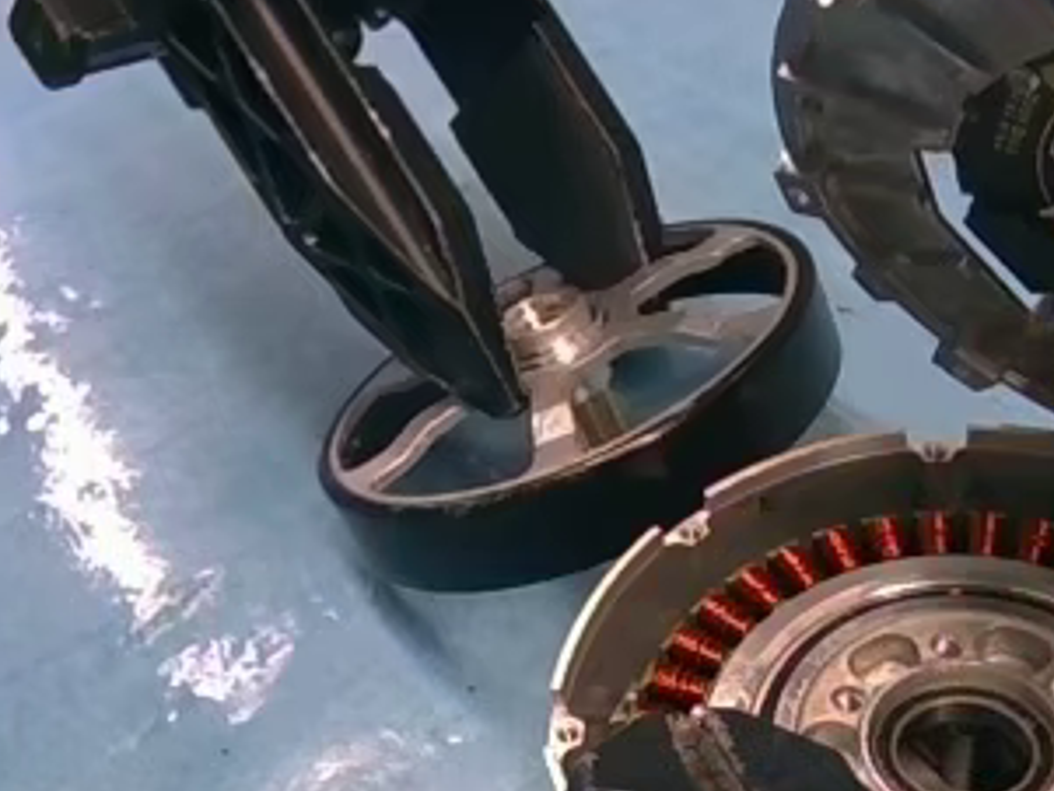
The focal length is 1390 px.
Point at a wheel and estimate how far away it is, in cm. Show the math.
Pixel: (481, 495)
Edge pixels: (365, 547), (812, 264)
Size in pixels = √((812 − 365)² + (547 − 264)²) = 529 px
True size ≈ 8.2 cm
Depth = focal length × true size ÷ size in pixels = 1390 × 8.2 ÷ 529 = 21.5 cm
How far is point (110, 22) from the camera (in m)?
0.213
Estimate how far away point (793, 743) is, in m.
0.089
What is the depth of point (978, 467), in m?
0.189
